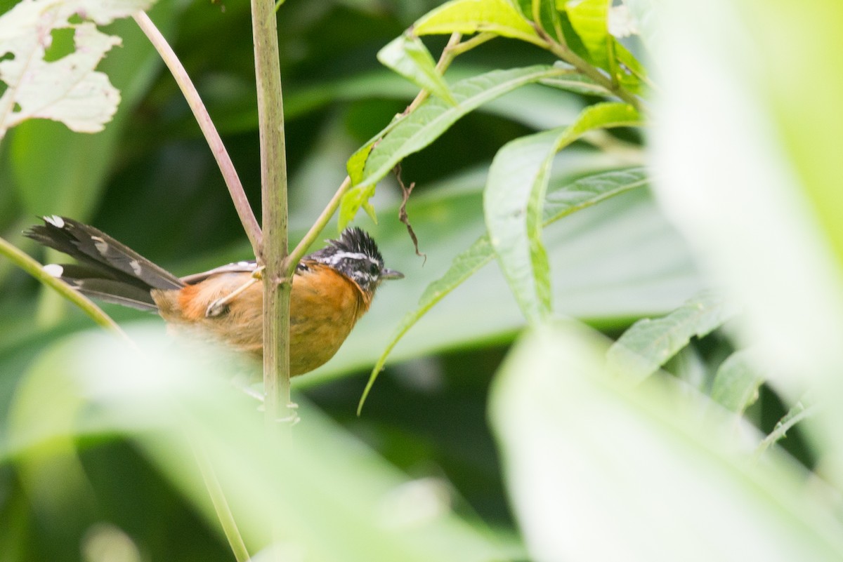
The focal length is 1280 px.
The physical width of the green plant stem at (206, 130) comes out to 0.4 cm.
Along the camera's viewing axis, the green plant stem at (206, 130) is 43.8 cm out.
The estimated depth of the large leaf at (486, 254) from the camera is 42.2 cm.
